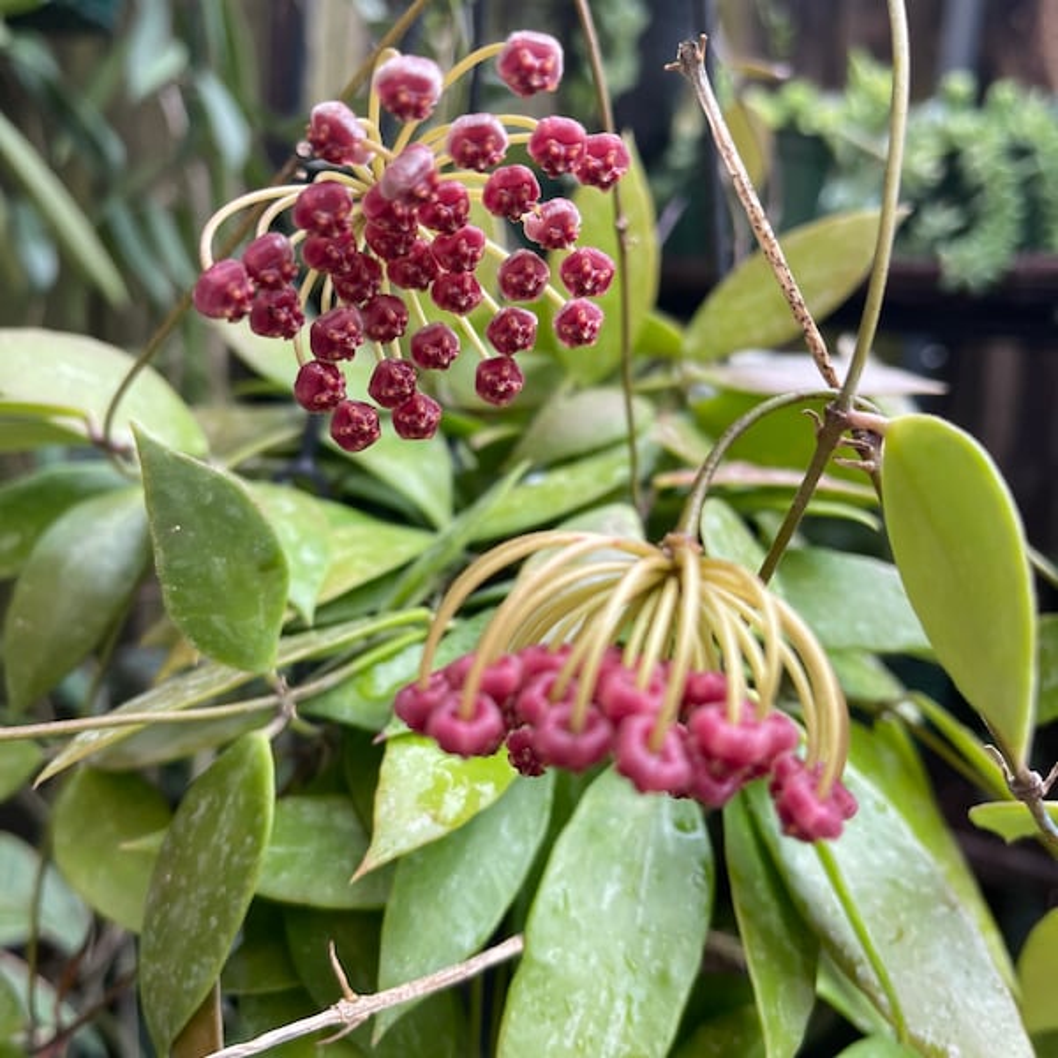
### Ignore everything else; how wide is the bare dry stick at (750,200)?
0.1 inches

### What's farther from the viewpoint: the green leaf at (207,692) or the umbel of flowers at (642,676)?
the green leaf

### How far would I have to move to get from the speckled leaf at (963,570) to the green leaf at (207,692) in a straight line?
5.2 inches

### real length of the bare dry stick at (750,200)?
2.4 inches

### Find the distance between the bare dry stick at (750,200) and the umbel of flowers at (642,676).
3.5 inches

